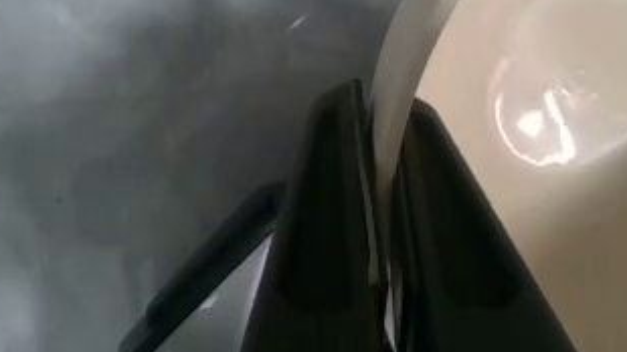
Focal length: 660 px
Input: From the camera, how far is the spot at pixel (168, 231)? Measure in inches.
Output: It's about 25.5 in away.
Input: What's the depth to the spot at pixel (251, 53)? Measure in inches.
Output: 23.6 in from the camera.
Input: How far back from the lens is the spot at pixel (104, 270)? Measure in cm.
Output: The depth is 65.0 cm.
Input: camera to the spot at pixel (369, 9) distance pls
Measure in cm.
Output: Estimated at 59.9 cm.
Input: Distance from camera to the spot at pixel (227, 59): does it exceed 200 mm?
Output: yes
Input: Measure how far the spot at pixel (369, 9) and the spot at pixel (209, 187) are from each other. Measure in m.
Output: roughly 0.226 m
